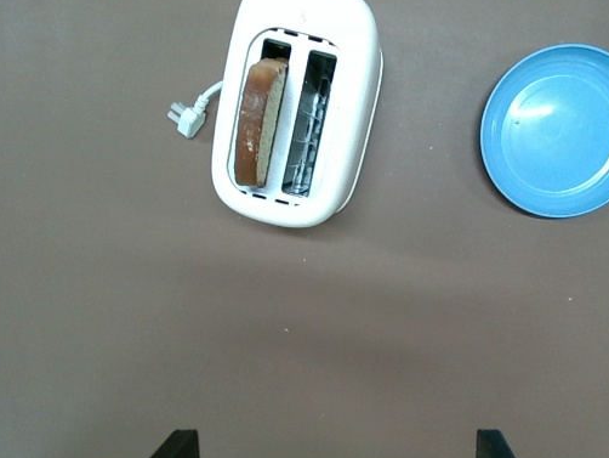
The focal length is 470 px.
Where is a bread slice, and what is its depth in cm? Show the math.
Location: (261, 101)
Opposite edges: (244, 185), (269, 59)
Size in pixels = √((269 − 244)² + (185 − 59)²) = 128 px
Real size ≈ 10.4 cm
Distance from the camera = focal length × real size ÷ size in pixels = 470 × 10.4 ÷ 128 = 38.2 cm
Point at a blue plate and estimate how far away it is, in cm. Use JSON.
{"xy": [565, 125], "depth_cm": 56.4}
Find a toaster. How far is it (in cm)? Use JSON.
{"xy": [299, 18], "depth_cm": 40.2}
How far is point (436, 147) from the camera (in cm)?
58.0
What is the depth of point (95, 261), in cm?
62.4
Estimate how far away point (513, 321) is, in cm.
62.6
